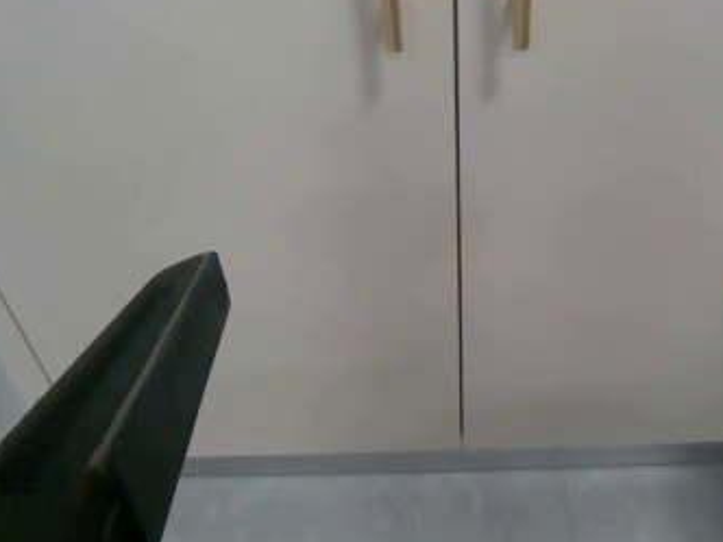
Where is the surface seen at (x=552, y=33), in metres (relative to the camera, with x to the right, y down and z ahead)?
(0.125, -0.155, 0.457)

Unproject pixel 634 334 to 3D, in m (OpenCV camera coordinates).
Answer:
(0.253, 0.058, 0.629)

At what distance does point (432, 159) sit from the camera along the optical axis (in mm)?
527

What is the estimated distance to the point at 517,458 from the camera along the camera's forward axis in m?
0.861

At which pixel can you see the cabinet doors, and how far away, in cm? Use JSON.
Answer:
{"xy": [443, 164], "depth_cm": 52.8}

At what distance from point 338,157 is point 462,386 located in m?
0.281

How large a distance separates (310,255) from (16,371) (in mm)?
326

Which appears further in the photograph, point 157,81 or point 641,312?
point 641,312

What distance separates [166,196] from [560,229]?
31.0cm

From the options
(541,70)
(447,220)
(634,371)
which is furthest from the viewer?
(634,371)

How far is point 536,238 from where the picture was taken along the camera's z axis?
56.7 centimetres

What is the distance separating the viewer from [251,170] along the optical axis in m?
0.543

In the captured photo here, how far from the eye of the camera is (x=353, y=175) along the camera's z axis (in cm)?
54.0

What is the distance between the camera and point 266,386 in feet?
2.307

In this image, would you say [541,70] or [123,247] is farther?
[123,247]

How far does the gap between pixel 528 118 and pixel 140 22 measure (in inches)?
10.44

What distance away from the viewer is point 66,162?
21.61 inches

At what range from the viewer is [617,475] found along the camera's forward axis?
0.848 meters
